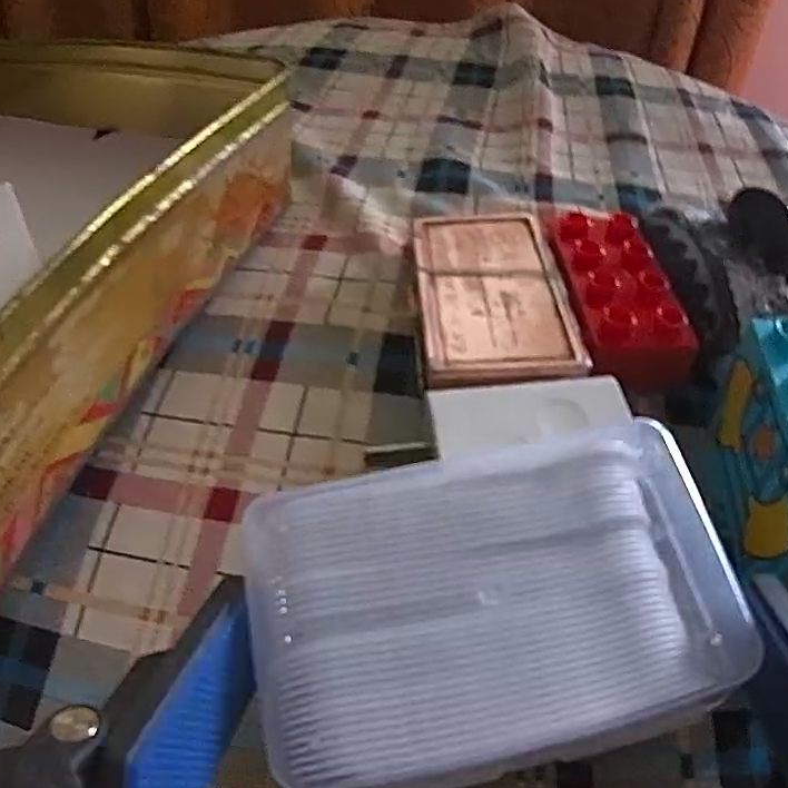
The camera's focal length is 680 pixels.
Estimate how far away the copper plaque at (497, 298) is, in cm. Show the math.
True size ≈ 4.2 cm
Edges: (419, 306), (565, 292)
Size in pixels = √((565 - 419)² + (306 - 292)²) = 147 px
Distance = focal length × true size / size in pixels = 680 × 4.2 / 147 = 19.4 cm
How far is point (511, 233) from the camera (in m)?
0.211
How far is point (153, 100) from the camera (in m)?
0.223
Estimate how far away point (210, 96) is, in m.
0.217
